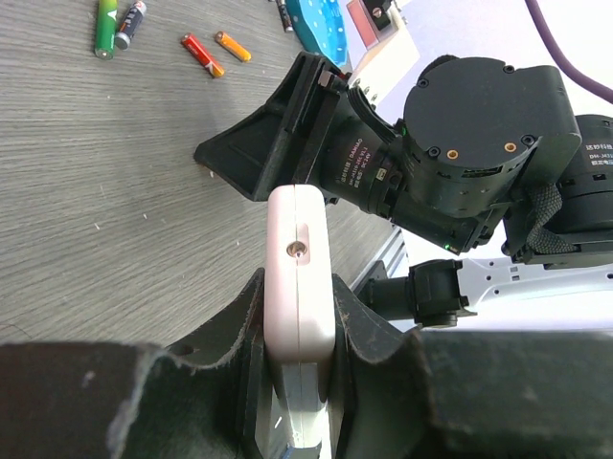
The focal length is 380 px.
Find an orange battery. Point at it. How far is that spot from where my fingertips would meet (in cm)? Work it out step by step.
Where the fingertips would meet: pixel (298, 277), depth: about 14.9 cm
Orange battery: pixel (222, 37), depth: about 34.4 cm
Ahead = object depth - fingertip depth = 34.4 - 14.9 = 19.5 cm
Right of the fingertips: about -7.5 cm
Down from the fingertips: about -19.7 cm
Distance = sqrt(ahead^2 + right^2 + down^2) = sqrt(19.5^2 + (-7.5)^2 + (-19.7)^2) = 28.7 cm
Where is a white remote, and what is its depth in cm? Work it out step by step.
Pixel: (299, 296)
Edges: (264, 316), (333, 316)
Apparent size = 333 - 264 = 69 px
True size: about 1.6 cm
Depth = focal length * true size / apparent size = 380 * 1.6 / 69 = 8.8 cm
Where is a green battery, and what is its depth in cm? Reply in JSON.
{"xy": [105, 13], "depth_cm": 23.4}
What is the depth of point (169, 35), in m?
0.29
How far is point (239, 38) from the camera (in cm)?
38.6
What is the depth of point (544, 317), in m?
0.75
